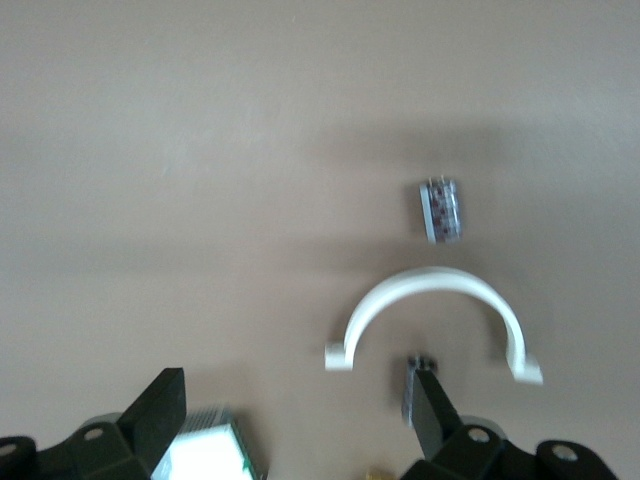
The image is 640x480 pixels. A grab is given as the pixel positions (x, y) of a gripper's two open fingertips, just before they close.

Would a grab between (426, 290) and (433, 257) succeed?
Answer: Yes

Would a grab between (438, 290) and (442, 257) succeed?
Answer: Yes

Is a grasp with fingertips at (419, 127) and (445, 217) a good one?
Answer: No

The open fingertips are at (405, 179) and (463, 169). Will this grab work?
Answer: No

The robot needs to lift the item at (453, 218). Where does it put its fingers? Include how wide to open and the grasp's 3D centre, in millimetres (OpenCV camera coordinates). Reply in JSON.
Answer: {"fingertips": [[410, 216], [467, 206]], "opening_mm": 49, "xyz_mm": [101, -28, 338]}

